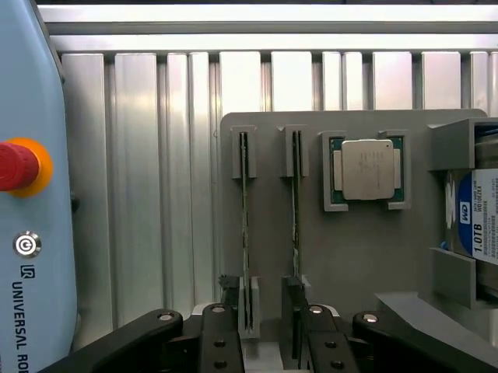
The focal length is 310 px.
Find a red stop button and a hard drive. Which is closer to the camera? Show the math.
Red stop button: at (15, 165), depth ≈ 17.5 cm
Hard drive: at (476, 214), depth ≈ 19.9 cm
Depths: 17.5 < 19.9
Closer: red stop button
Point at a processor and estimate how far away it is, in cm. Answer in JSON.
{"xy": [367, 170], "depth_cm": 21.8}
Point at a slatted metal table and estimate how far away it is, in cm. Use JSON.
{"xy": [141, 155], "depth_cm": 23.3}
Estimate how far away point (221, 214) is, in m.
0.237
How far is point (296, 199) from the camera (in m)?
0.212
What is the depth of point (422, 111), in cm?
23.4
